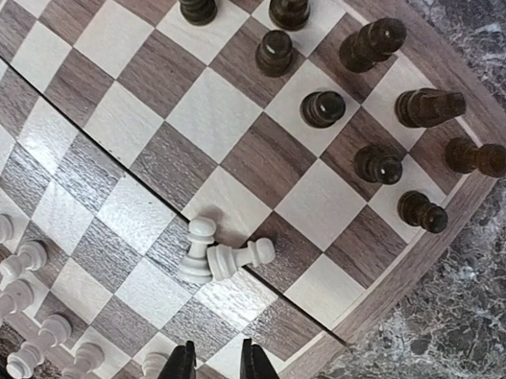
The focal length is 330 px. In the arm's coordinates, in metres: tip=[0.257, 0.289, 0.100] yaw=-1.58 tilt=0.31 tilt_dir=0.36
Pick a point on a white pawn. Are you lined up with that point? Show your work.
White pawn: at (56, 329)
Where the gripper would land: (232, 283)
Gap right in the image: about -0.098 m
Gap up in the image: about -0.035 m
Image right, in the arm's axes = (cos(yaw), sin(yaw)) = (cos(-1.58), sin(-1.58)) = (-0.009, -1.000)
Image up, in the arm's axes = (-sin(yaw), cos(yaw)) = (1.000, -0.009)
Move = gap right * image right + gap up * image up = -0.098 * (-0.009, -1.000) + (-0.035) * (1.000, -0.009) = (-0.034, 0.098) m
Goal = tip + move = (0.257, 0.289) + (-0.034, 0.098) = (0.223, 0.387) m
Distance to move = sqrt((-0.034)^2 + 0.098^2) = 0.104 m
Lined up (within 0.02 m)? 0.104 >= 0.02, so no
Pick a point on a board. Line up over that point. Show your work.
Board: at (101, 111)
Where the gripper would land: (232, 283)
Gap right in the image: about -0.060 m
Gap up in the image: about 0.080 m
Image right, in the arm's axes = (cos(yaw), sin(yaw)) = (cos(-1.58), sin(-1.58)) = (-0.009, -1.000)
Image up, in the arm's axes = (-sin(yaw), cos(yaw)) = (1.000, -0.009)
Move = gap right * image right + gap up * image up = -0.060 * (-0.009, -1.000) + 0.080 * (1.000, -0.009) = (0.081, 0.059) m
Goal = tip + move = (0.257, 0.289) + (0.081, 0.059) = (0.338, 0.348) m
Distance to move = sqrt(0.081^2 + 0.059^2) = 0.100 m
Lined up already (within 0.02 m)? 0.100 >= 0.02, so no
